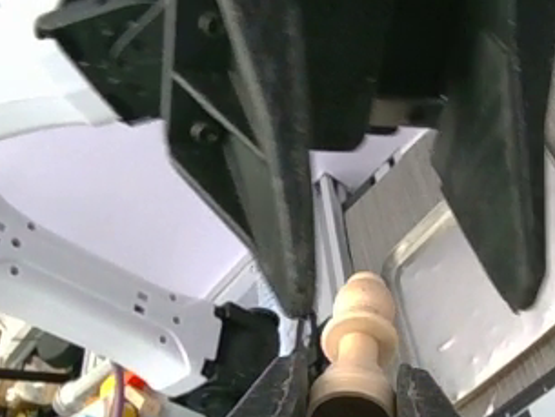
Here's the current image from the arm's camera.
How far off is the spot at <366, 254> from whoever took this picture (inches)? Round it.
30 inches.
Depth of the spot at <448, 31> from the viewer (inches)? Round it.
9 inches.
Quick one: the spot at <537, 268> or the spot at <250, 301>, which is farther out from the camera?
The spot at <250, 301>.
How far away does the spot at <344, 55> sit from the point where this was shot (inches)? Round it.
8 inches.
